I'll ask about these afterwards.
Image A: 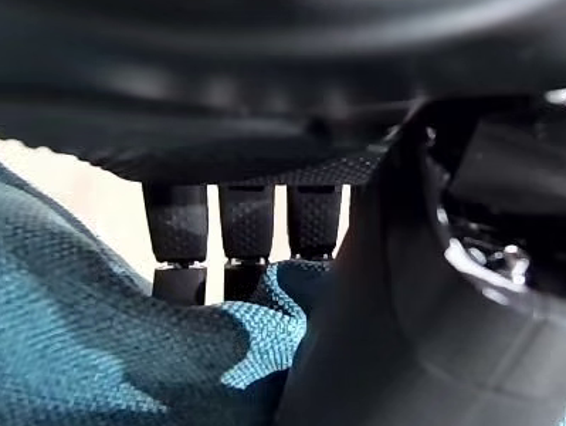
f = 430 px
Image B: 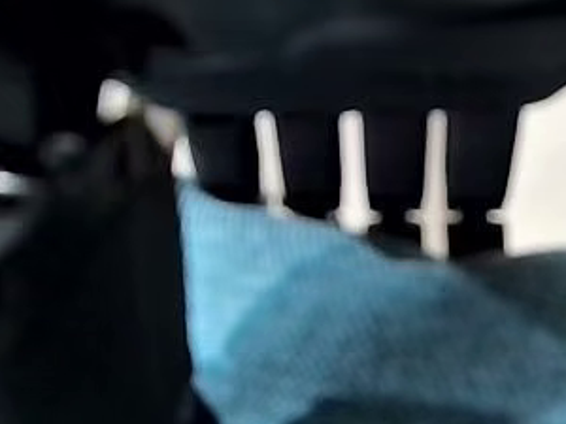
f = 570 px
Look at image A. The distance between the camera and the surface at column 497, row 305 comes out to 5 centimeters.
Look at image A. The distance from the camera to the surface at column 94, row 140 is 7 centimeters.
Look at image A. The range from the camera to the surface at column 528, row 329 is 5 centimeters.
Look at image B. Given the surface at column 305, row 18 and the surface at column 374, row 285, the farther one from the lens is the surface at column 374, row 285.
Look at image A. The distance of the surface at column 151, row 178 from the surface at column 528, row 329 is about 7 centimeters.
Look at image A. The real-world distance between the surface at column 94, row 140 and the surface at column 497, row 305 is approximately 6 centimeters.
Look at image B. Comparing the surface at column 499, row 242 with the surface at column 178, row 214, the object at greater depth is the surface at column 499, row 242.
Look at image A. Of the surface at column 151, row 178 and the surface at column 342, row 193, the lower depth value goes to the surface at column 151, row 178.
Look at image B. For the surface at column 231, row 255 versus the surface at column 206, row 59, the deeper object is the surface at column 231, row 255.
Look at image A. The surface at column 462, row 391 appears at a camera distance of 6 centimeters.
